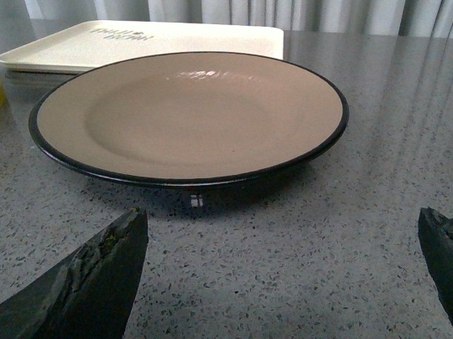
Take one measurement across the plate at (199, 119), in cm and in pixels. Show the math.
Real size: about 20.3 cm
Opposite edges: (29, 119), (347, 119)
Size in pixels = 347 - 29 = 318 px
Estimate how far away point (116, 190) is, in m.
0.229
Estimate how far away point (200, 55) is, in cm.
33.8
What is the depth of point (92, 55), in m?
0.508
